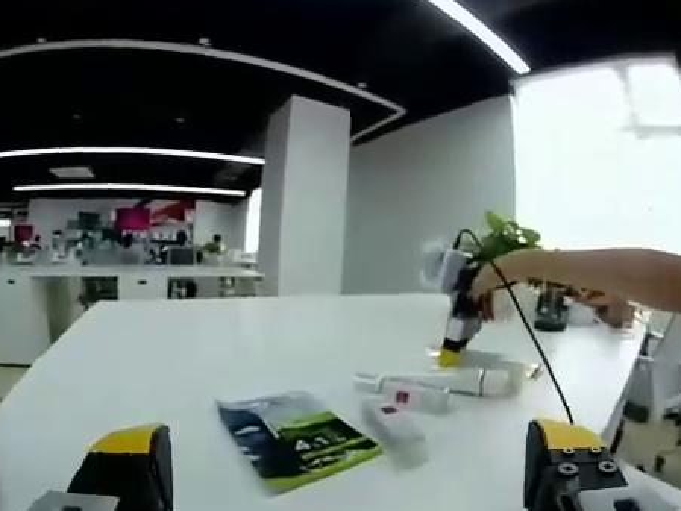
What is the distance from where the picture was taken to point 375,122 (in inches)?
145.62

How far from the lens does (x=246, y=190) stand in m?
5.097

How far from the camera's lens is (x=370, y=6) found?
183.0cm

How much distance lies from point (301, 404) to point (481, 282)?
283mm

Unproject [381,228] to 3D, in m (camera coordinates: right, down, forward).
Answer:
(0.484, -0.325, 3.792)

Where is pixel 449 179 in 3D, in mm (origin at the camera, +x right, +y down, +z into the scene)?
(1056, -749, 2951)

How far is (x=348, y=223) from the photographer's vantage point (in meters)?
4.403

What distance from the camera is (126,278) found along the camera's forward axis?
6.412 feet

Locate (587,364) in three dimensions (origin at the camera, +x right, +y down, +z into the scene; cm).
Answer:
(49.5, 20.5, 47.4)

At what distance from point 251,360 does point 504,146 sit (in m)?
2.710

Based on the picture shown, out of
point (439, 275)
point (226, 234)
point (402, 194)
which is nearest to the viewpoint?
point (439, 275)

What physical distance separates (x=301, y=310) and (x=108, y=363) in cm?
66.8

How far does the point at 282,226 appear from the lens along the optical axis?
2.931m

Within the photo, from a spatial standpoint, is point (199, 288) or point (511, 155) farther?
point (199, 288)

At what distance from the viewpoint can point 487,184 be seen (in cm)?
257.0

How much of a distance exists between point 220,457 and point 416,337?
22.20 inches

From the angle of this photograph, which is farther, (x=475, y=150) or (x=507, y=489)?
(x=475, y=150)

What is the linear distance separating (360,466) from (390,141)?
3.883 metres

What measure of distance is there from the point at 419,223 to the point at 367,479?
319.7 centimetres

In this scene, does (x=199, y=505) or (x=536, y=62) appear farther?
(x=536, y=62)

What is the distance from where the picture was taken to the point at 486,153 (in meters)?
2.581

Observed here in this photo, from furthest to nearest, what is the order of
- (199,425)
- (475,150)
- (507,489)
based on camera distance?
(475,150) → (199,425) → (507,489)

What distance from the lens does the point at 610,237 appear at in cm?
166.3
